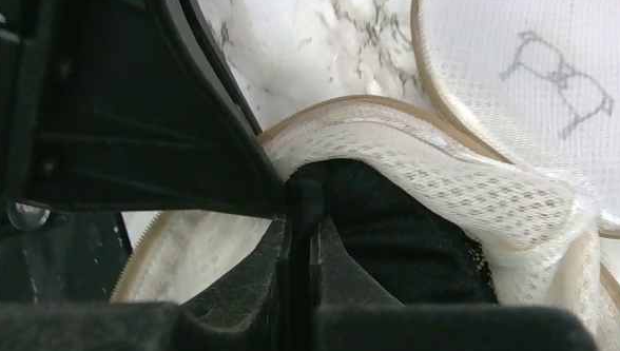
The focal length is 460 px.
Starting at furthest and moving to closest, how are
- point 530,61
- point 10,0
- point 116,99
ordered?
point 530,61 → point 116,99 → point 10,0

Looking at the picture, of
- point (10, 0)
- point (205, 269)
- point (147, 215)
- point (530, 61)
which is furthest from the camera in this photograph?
point (147, 215)

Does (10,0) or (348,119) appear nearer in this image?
(10,0)

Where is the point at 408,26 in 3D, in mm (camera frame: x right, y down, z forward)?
(57, -87, 262)

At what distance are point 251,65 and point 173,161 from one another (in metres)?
0.16

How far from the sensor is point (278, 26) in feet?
0.92

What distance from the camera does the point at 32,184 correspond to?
0.12 metres

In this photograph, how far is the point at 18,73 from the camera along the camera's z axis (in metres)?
0.10

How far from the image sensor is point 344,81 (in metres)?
0.27

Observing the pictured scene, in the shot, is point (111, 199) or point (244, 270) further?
point (111, 199)

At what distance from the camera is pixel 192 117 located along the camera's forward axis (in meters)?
0.13

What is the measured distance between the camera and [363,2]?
0.27 metres

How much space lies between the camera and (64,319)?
0.03m

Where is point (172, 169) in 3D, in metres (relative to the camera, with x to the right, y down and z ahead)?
(-0.041, -0.002, 0.137)

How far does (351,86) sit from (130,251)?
6.41 inches

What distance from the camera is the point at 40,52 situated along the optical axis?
0.323 feet

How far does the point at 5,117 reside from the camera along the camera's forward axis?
10.5 cm

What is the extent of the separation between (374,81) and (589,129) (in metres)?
0.11

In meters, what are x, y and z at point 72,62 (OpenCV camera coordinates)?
(-0.057, -0.027, 0.110)

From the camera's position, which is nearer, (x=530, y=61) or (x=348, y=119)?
(x=348, y=119)

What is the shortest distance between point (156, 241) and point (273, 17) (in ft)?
0.57

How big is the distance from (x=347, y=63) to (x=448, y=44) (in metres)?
0.07

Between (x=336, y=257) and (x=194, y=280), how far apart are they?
81 mm
